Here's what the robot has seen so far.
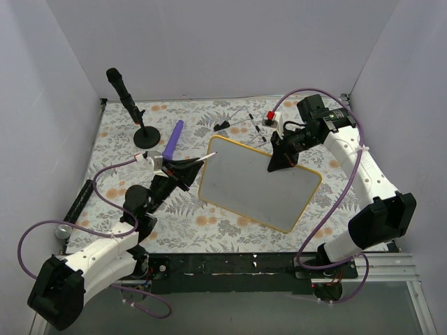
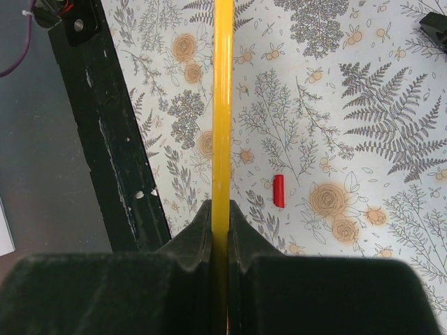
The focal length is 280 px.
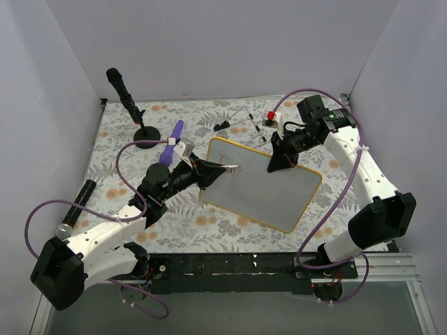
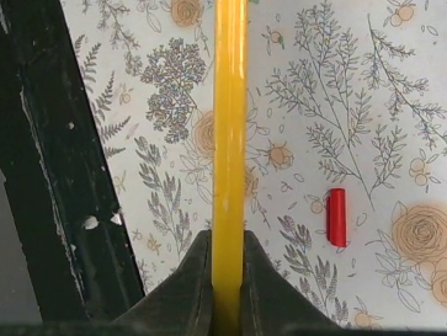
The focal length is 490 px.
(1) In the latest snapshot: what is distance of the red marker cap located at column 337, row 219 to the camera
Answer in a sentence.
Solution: It's about 34.6 centimeters away.
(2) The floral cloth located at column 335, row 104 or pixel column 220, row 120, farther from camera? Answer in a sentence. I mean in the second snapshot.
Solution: My answer is the floral cloth located at column 335, row 104.
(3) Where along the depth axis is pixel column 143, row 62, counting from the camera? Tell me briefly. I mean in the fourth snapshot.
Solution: Maybe 41.3 centimeters.
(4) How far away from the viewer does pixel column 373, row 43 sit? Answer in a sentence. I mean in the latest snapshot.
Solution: The depth is 34.0 centimeters.
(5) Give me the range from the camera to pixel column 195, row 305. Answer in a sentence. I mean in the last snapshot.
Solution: I'd estimate 8.8 centimeters.
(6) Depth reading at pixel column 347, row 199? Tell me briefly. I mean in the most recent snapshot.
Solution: 35.0 centimeters from the camera.
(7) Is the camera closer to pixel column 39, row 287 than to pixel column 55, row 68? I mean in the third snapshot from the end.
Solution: yes
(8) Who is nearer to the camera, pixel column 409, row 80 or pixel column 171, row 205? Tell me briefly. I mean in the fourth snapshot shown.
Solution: Pixel column 409, row 80, it seems.
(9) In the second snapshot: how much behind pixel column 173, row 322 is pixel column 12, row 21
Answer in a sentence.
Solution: Depth difference is 47.9 centimeters.
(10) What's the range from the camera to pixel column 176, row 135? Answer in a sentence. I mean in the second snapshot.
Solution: It's 40.8 centimeters away.
